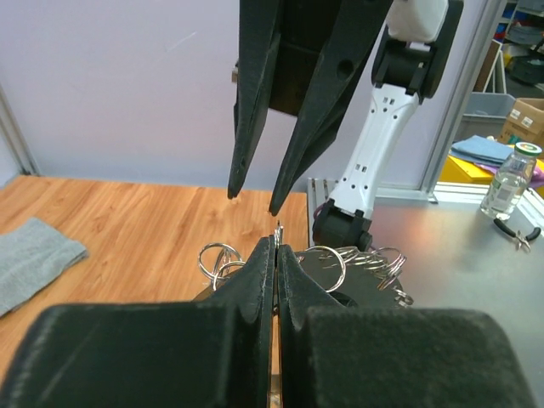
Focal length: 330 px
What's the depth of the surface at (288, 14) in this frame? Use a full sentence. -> The z-distance from the camera to the surface at (288, 14) is 6.7 inches.
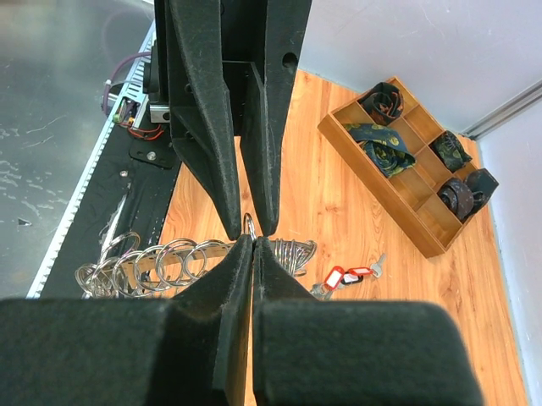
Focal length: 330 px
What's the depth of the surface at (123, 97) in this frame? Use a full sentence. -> The z-distance from the camera to the surface at (123, 97) is 21.7 inches.
